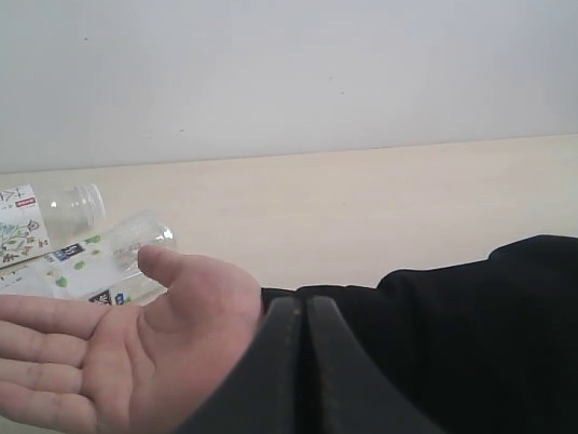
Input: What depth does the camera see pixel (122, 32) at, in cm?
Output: Estimated at 52.4 cm.
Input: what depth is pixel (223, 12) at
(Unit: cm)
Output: Depth: 52.2 cm.
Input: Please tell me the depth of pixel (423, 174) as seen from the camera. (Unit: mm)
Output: The camera is 576 mm from pixel (423, 174).
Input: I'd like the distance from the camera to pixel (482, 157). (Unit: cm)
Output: The camera is 60.9 cm from pixel (482, 157).
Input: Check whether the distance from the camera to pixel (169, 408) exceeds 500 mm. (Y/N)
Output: N
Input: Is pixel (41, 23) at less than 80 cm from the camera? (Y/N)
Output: Y
